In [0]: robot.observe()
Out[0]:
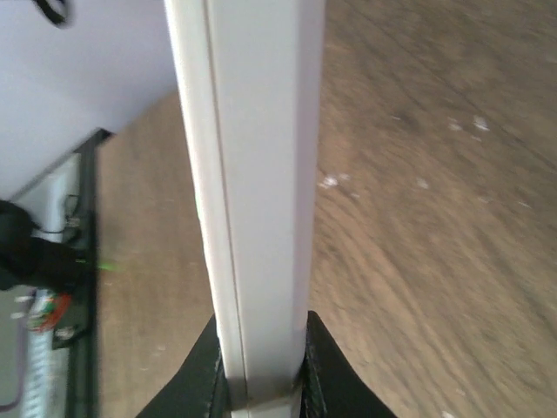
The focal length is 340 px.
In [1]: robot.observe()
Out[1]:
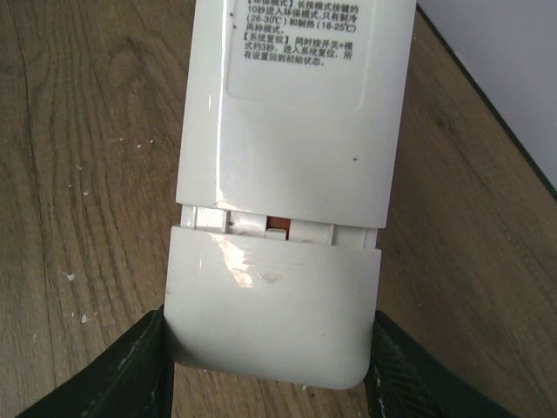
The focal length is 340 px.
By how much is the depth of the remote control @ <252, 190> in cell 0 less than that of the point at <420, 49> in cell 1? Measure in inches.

16.6 inches

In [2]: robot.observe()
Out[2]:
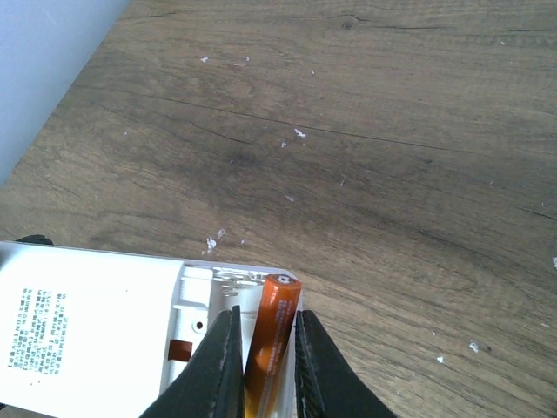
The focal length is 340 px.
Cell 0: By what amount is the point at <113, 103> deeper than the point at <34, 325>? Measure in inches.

Around 7.1 inches

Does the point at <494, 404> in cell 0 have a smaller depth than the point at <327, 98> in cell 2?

Yes

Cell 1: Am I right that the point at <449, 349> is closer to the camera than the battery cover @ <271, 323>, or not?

No

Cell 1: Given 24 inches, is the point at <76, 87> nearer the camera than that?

Yes

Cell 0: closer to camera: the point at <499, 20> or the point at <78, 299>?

The point at <499, 20>

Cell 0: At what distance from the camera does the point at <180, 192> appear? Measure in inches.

Around 17.7 inches

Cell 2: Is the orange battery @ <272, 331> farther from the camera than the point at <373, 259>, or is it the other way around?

The point at <373, 259>

